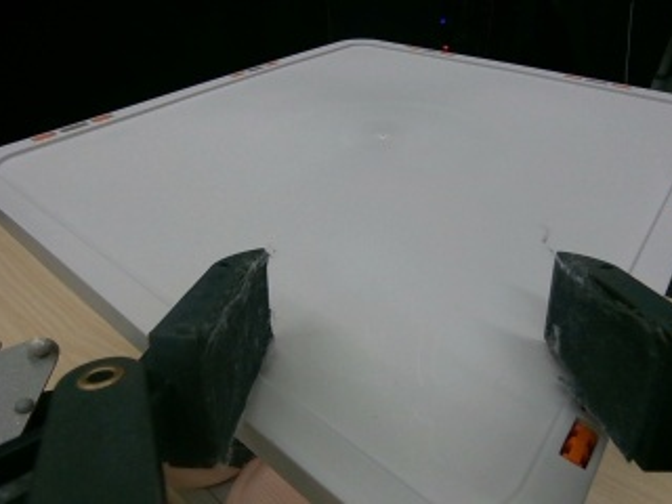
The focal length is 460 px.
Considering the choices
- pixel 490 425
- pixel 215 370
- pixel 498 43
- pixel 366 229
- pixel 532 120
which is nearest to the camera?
pixel 215 370

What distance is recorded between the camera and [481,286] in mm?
125

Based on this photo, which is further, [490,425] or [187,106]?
[187,106]

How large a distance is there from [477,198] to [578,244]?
0.138ft

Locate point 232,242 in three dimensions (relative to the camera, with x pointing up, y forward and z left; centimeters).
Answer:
(0.3, 13.9, 3.1)

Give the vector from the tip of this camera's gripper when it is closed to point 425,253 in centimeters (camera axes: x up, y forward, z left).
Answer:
(0.6, 2.7, -1.0)

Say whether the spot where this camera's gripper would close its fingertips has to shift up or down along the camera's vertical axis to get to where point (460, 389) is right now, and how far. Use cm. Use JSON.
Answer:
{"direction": "down", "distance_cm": 2.4}

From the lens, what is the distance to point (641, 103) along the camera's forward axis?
0.226 meters

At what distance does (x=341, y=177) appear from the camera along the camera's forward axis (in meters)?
0.178

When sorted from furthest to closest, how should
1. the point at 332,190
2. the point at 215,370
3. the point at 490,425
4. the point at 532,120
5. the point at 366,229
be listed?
the point at 532,120 → the point at 332,190 → the point at 366,229 → the point at 490,425 → the point at 215,370

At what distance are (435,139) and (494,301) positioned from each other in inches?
4.28

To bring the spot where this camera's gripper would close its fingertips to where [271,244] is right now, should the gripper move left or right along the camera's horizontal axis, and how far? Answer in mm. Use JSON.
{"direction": "left", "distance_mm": 36}

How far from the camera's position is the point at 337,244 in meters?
0.144

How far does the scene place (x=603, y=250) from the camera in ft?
0.406

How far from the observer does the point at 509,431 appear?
0.292 feet

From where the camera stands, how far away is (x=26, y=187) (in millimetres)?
178

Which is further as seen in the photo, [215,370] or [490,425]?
[490,425]

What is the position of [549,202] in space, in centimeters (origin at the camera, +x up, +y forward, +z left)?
(1.7, 15.6, -7.5)

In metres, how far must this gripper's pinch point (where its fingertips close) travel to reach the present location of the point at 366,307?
0.015

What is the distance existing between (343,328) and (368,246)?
0.035 m

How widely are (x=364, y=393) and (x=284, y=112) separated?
0.170 meters

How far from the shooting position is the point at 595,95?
23.6 centimetres

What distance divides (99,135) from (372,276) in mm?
157

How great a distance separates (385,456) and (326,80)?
0.231m

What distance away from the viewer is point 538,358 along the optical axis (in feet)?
0.296

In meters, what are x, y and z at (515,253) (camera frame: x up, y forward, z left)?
(0.000, 0.130, -0.053)

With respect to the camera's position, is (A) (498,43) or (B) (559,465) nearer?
(B) (559,465)
